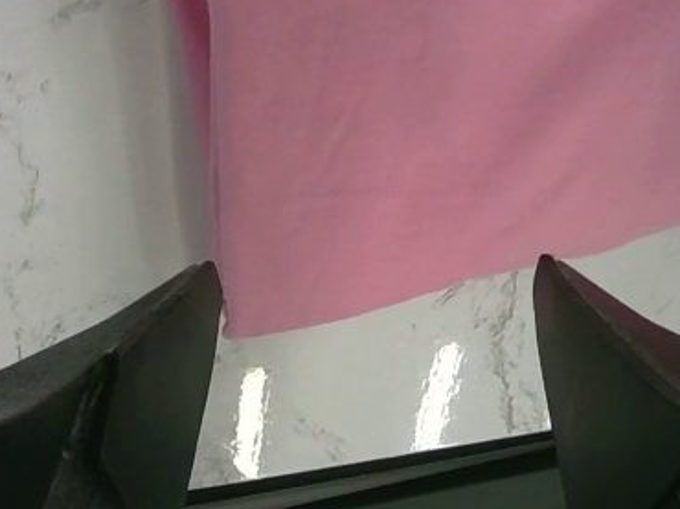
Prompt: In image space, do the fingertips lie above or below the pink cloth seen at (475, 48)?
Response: below

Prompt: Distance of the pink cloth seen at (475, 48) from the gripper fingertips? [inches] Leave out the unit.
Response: 5.9

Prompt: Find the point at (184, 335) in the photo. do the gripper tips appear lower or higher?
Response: higher

